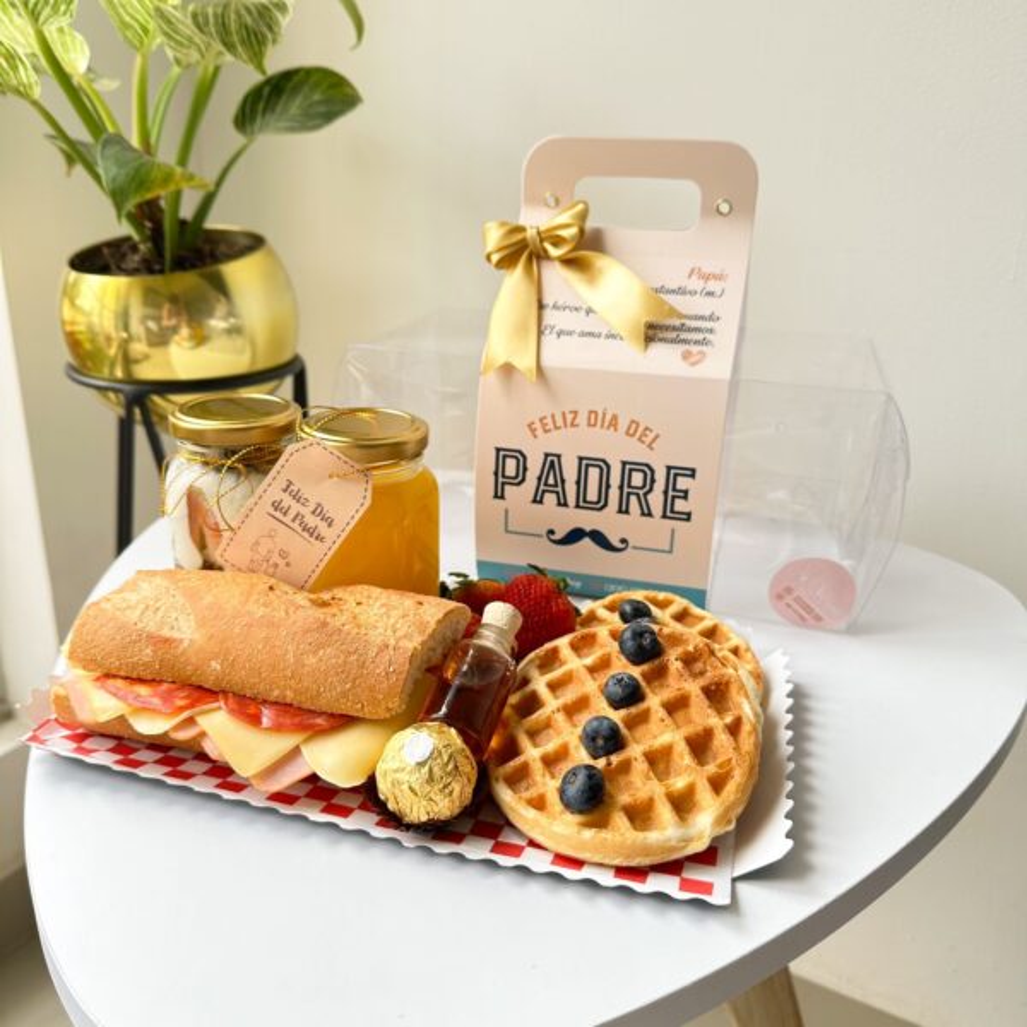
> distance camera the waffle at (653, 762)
roughly 57.0 cm
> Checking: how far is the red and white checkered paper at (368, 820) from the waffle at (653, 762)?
roughly 9.7 cm
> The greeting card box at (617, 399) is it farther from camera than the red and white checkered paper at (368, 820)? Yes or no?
yes
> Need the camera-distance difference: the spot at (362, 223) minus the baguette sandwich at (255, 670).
roughly 43.1 cm
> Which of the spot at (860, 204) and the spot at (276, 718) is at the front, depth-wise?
the spot at (276, 718)
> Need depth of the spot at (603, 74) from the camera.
roughly 89.6 cm
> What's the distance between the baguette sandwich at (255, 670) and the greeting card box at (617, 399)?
roughly 19.6 cm
